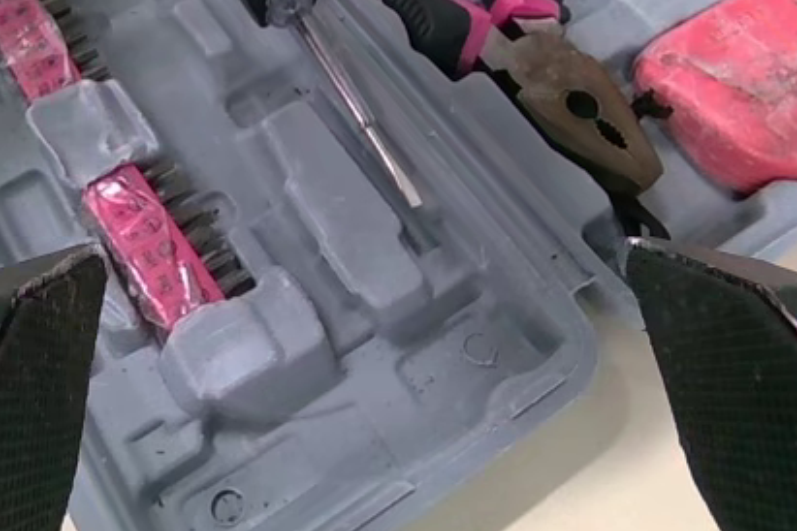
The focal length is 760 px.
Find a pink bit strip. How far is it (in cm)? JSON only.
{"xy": [171, 281], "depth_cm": 18.5}
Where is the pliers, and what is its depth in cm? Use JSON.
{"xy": [507, 35], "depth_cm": 22.6}
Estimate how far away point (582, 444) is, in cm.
17.9
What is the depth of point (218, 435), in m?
0.17
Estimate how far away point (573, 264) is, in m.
0.18
